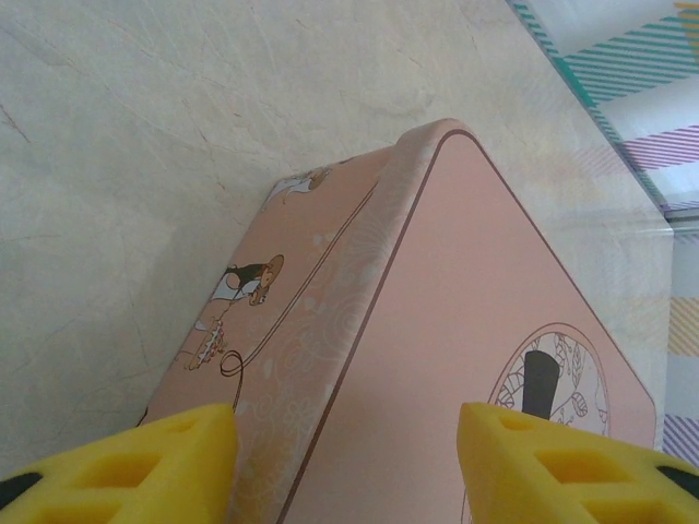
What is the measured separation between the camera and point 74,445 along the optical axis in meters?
0.132

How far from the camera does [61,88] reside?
131 millimetres

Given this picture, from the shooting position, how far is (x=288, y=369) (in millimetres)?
102

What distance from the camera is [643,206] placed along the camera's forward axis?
52.8 centimetres

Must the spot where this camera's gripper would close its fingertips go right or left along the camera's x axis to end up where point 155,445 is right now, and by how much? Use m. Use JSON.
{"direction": "left", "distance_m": 0.032}

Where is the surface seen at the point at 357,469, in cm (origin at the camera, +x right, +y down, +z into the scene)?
(0.3, 4.6, 9.5)

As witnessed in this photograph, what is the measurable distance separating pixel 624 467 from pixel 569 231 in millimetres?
359

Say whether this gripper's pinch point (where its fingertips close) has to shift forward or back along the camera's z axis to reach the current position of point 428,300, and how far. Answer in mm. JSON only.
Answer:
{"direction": "forward", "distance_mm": 19}

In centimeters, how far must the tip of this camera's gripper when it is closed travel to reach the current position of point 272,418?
1.7

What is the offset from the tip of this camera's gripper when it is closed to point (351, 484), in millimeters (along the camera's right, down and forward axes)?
(1, 13, 1)

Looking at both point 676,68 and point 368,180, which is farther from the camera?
point 676,68

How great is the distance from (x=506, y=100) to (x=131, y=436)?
1.044 ft

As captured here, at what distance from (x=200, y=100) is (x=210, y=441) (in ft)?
0.422

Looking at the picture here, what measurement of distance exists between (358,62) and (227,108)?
3.20 inches

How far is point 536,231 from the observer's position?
152 mm

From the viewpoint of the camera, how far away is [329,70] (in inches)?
7.93

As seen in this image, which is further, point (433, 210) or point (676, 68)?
point (676, 68)

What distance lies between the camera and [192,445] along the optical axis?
0.071 metres

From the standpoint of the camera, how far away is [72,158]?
0.133 m

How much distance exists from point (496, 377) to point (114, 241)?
130 mm

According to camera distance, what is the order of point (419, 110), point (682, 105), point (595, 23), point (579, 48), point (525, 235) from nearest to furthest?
point (525, 235), point (419, 110), point (595, 23), point (579, 48), point (682, 105)

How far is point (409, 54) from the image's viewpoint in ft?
0.785

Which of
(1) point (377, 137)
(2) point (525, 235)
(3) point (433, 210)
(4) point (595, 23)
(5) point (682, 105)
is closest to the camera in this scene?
(3) point (433, 210)

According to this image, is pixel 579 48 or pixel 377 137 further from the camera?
pixel 579 48

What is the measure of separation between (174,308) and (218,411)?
78 mm

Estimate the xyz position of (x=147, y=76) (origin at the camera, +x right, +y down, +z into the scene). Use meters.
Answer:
(-0.068, -0.065, 0.148)

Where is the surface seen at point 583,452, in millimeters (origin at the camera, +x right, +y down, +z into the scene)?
(39, 31, 69)
